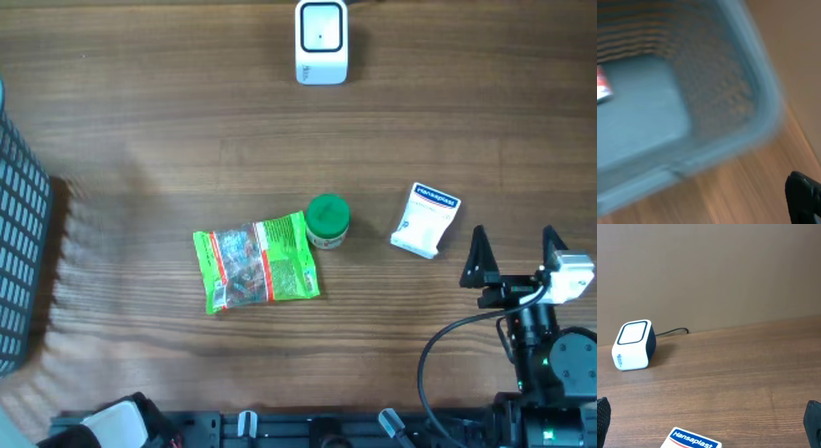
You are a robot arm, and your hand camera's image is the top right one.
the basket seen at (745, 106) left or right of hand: Right
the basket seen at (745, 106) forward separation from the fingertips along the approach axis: 20.6 centimetres
